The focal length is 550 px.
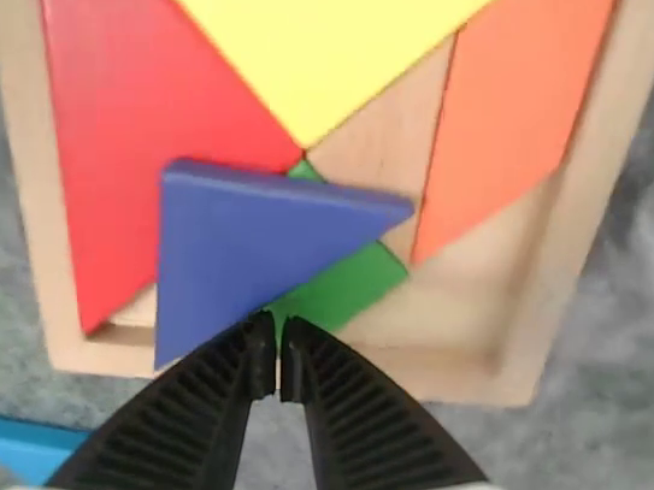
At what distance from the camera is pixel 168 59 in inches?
4.05

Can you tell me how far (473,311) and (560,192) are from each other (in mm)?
36

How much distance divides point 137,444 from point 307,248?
5.2 centimetres

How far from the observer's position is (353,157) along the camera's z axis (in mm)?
116

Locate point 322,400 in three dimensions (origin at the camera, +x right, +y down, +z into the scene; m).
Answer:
(-0.001, 0.028, 0.099)

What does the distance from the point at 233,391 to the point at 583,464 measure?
0.394 feet

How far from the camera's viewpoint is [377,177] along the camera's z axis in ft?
0.387

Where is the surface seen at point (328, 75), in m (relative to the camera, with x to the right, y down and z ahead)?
(0.000, -0.033, 0.106)

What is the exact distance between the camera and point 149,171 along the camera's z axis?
11.4 centimetres

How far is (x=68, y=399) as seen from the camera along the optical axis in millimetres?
155

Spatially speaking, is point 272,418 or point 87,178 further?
point 272,418

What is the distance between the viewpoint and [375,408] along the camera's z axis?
97 millimetres

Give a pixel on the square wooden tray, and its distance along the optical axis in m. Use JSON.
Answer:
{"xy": [25, 196], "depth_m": 0.116}

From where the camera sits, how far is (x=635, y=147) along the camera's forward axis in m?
0.122

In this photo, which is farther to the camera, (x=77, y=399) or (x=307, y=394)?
(x=77, y=399)

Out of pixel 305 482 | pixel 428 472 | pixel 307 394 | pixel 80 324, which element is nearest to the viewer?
pixel 428 472

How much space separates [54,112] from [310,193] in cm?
5.4

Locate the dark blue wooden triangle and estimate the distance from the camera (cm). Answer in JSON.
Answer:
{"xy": [247, 252], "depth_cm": 11.8}

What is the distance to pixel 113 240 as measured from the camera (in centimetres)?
12.1
